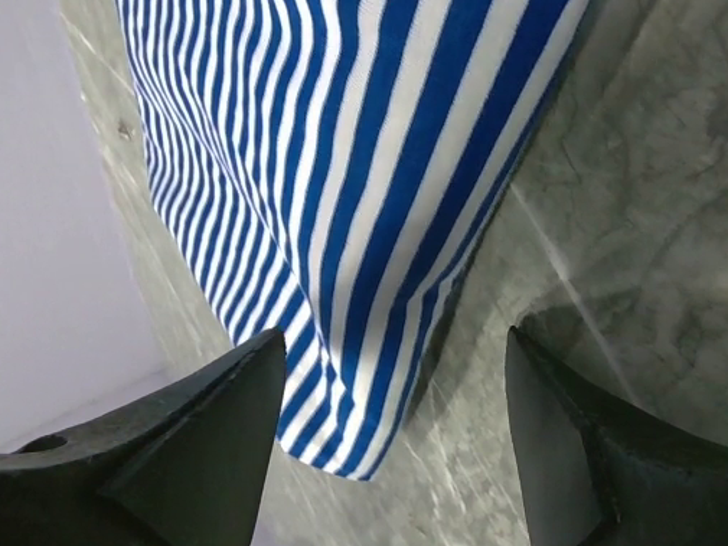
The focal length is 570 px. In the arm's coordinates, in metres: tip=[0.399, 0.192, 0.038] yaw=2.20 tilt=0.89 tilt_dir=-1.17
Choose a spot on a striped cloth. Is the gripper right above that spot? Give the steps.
Striped cloth: at (404, 69)
Spot straight below the gripper: (393, 346)
Error right in the image ≈ 0.013 m
Error up in the image ≈ 0.078 m
Image right, in the arm's axes = (cos(yaw), sin(yaw)) = (cos(2.20), sin(2.20)) = (-0.589, 0.808)
Image up, in the arm's axes = (-sin(yaw), cos(yaw)) = (-0.808, -0.589)
Move = error right × image right + error up × image up = 0.013 × (-0.589, 0.808) + 0.078 × (-0.808, -0.589) = (-0.071, -0.035) m
Goal = tip + move = (0.399, 0.192) + (-0.071, -0.035) = (0.328, 0.157) m
Length of the move = √((-0.071)² + (-0.035)²) = 0.079 m
Lined up (within 0.02 m)? 0.079 ≥ 0.02, so no
